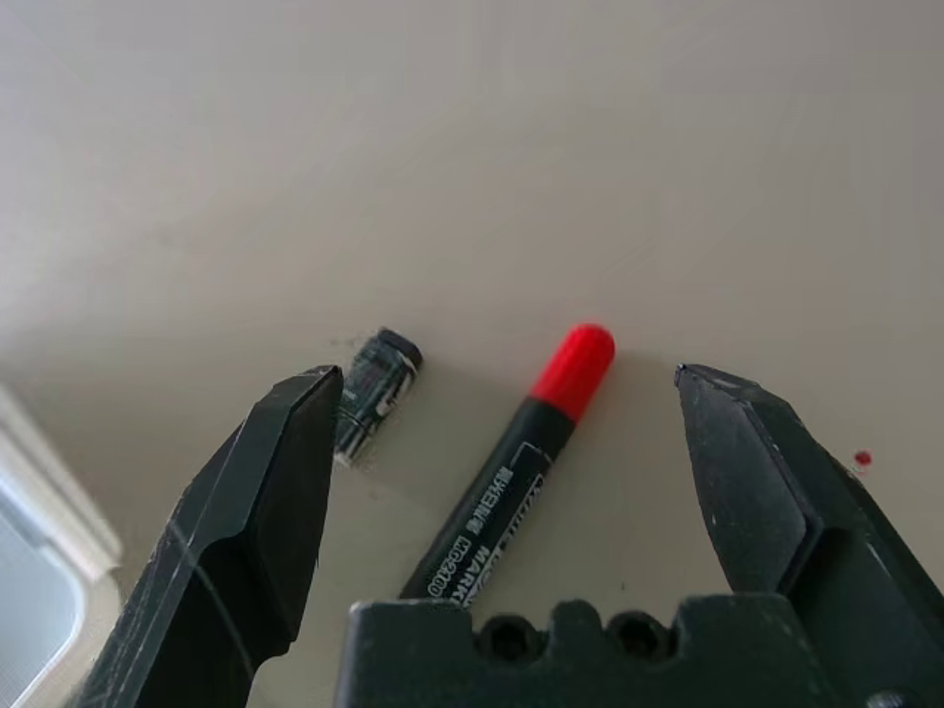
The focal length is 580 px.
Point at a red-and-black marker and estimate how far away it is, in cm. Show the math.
Pixel: (453, 568)
Opposite edges: (491, 456), (540, 487)
Size in the image = sqrt((540 - 491)**2 + (487 - 456)**2) = 58 px
Real size ~ 1.7 cm
Distance = focal length * real size / size in the image = 580 * 1.7 / 58 = 17.0 cm
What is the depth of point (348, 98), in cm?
26.7
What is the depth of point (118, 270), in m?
0.25
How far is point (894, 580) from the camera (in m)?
0.07
